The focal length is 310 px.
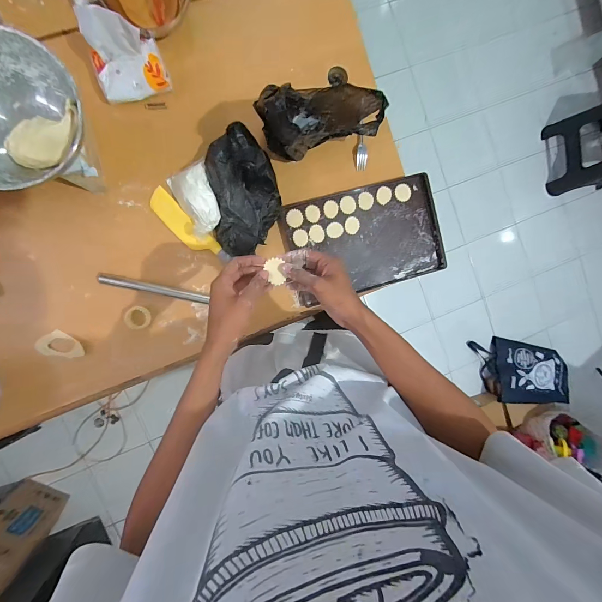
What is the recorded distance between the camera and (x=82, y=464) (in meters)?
1.362

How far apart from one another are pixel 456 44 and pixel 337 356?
1.878 meters

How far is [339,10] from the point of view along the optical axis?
2.317 ft

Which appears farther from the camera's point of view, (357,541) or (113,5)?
(113,5)

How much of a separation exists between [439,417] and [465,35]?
6.318 feet

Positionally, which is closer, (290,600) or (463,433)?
(290,600)

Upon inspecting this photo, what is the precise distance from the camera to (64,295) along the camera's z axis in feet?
2.216

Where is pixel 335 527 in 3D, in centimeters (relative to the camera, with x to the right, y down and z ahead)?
(2.7, 17.9, 24.4)

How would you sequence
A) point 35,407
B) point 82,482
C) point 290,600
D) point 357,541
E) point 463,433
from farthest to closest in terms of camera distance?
point 82,482, point 35,407, point 463,433, point 357,541, point 290,600

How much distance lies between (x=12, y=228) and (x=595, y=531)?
3.173ft

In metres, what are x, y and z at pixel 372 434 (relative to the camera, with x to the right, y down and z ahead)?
(0.079, 0.146, 0.337)

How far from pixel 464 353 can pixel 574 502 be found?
1.555 m

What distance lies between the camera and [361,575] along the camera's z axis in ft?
0.666

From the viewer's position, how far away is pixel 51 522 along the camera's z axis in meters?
1.237

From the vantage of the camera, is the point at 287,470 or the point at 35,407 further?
the point at 35,407

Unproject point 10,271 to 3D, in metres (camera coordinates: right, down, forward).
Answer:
(-0.618, -0.063, 0.654)

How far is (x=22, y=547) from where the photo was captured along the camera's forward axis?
1118mm

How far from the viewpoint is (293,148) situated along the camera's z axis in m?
0.615

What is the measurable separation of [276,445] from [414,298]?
1.411 m

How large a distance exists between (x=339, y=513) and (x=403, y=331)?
4.855 feet

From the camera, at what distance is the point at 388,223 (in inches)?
29.65

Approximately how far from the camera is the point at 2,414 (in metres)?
0.667

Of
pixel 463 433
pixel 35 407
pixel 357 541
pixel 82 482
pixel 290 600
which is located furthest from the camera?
pixel 82 482
